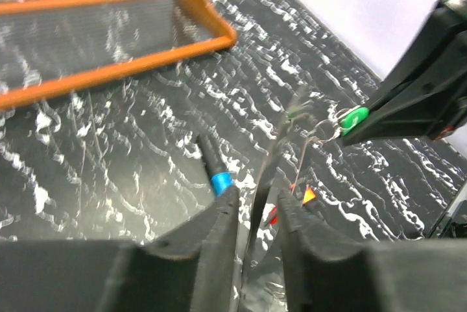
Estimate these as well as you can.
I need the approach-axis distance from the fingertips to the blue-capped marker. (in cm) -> 16.1
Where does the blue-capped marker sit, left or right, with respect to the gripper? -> left
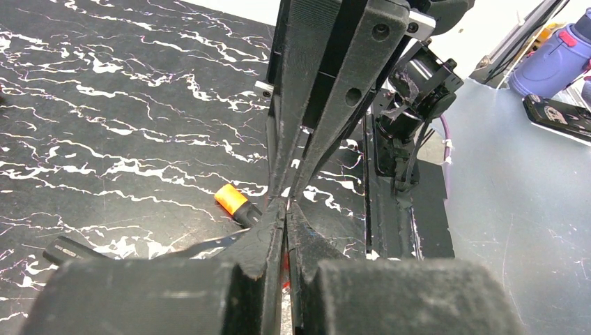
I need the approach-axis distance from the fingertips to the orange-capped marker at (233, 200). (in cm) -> 11.8
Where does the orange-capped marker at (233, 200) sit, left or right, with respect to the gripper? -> left
